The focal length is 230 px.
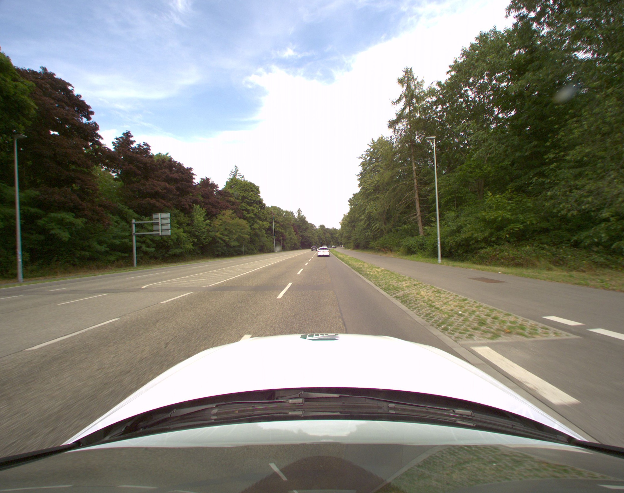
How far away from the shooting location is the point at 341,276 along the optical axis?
11.8 meters

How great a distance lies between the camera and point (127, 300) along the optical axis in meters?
7.11

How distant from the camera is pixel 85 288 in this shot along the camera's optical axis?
32.4 feet

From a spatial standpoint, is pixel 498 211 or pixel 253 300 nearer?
pixel 253 300

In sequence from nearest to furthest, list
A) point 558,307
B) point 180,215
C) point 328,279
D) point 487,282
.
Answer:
point 558,307, point 487,282, point 328,279, point 180,215

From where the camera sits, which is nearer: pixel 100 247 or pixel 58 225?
pixel 58 225

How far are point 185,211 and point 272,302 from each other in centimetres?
3351

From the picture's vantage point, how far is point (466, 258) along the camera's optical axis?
15187 mm

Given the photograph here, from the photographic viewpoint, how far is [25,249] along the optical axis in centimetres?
1667

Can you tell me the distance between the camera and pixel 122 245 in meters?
24.0

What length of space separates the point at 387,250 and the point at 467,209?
1583 centimetres

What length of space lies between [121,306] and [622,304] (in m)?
11.9

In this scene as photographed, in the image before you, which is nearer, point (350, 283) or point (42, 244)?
point (350, 283)

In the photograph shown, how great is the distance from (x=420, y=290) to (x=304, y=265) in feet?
41.1

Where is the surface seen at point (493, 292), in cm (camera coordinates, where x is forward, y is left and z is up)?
(682, -518, -136)

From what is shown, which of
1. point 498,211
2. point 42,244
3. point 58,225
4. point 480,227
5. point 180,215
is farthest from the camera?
point 180,215

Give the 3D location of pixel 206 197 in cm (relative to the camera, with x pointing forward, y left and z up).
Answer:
(3963, 1864, 798)

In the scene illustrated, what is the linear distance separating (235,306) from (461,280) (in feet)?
27.1

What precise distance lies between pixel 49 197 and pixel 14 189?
1.75 metres

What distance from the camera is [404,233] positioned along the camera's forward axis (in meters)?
30.7

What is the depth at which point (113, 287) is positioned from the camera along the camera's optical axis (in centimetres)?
969

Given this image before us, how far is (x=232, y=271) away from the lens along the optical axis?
49.7ft

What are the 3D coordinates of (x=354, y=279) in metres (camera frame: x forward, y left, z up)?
(10.86, -1.79, -1.56)
